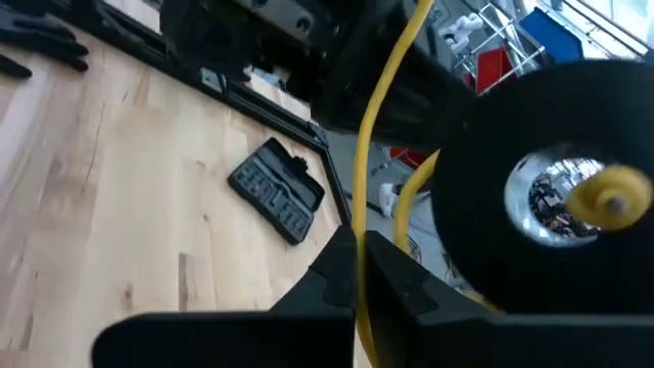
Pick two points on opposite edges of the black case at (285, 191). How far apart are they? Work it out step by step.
True size ≈ 15.5 cm
Opposite edges: (249, 156), (313, 218)
Apparent size = √((313 − 249)² + (218 − 156)²) = 89 px
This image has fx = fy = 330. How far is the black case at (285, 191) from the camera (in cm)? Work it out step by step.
Distance from the camera = focal length × true size / apparent size = 330 × 15.5 / 89 = 57.5 cm
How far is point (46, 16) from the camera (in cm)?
43.1
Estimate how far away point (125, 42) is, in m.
0.496
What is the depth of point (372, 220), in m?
2.642
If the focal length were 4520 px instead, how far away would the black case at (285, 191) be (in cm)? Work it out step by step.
Distance from the camera = focal length × true size / apparent size = 4520 × 15.5 / 89 = 787.2 cm
